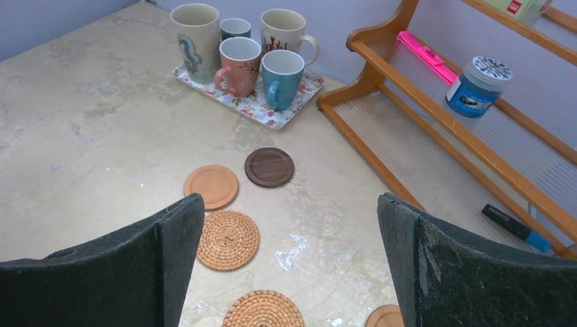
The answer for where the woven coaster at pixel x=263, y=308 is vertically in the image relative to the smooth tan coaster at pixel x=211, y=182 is down.
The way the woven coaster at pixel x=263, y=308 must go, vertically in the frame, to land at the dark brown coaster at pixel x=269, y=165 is up.
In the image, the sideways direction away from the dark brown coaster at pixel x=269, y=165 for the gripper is right.
